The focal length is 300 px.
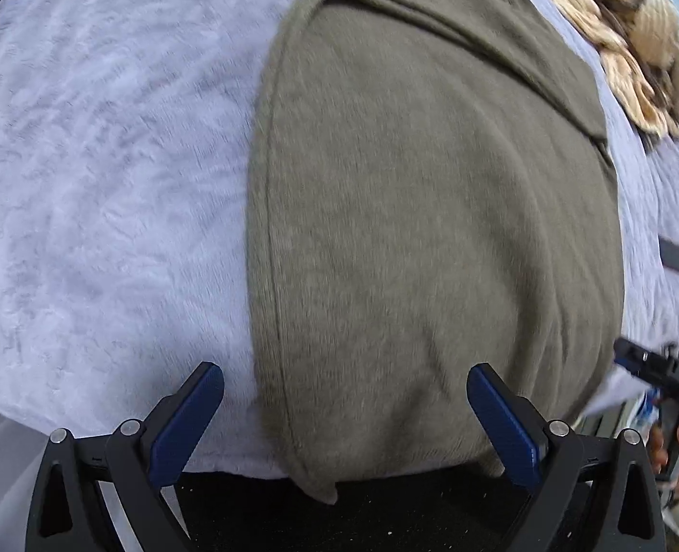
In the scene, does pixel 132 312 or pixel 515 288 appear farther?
pixel 515 288

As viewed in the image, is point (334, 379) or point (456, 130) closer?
point (334, 379)

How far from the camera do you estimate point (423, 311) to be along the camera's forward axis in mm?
149

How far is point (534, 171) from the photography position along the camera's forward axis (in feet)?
0.612

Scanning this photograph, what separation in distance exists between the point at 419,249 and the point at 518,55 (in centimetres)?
26.2

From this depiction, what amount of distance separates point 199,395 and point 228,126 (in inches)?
5.02

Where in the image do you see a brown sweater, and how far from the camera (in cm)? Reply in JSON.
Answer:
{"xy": [429, 220], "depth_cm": 15.3}

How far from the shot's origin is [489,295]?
16.2 cm

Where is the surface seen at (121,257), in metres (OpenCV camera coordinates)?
(-0.106, -0.009, 0.115)

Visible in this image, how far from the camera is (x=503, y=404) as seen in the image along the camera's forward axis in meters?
0.079

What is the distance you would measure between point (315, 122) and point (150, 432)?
5.91 inches

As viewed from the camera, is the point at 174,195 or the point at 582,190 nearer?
the point at 174,195

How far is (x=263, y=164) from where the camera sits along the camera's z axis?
13.2 centimetres

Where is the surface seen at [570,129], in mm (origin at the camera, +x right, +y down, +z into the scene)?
(259, -167, 227)

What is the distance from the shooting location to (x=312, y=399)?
5.30 inches

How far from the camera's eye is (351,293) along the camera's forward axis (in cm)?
13.8

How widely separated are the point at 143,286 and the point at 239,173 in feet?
0.236

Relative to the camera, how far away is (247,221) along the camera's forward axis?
0.432 feet

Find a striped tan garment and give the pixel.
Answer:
(656, 31)
